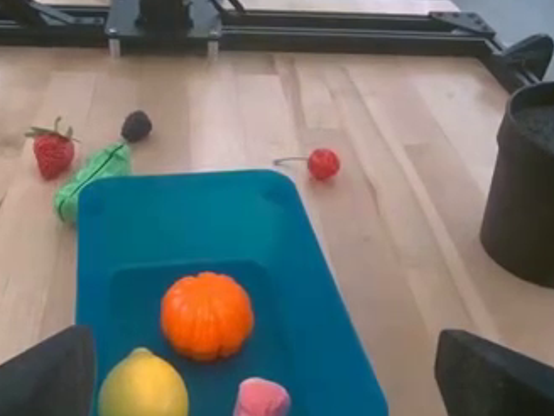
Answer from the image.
1. Would the lemon get closer to the centre if the camera's view shifted left?
a: yes
b: no
a: yes
2. Starting from the middle of the photo, should the arm slide right or left to touch the lemon?
a: left
b: right
a: left
3. Say the blue box seen at (171, 227) is blown leftward. Does it drift toward the middle or the edge of the image?
a: the middle
b: the edge
b: the edge
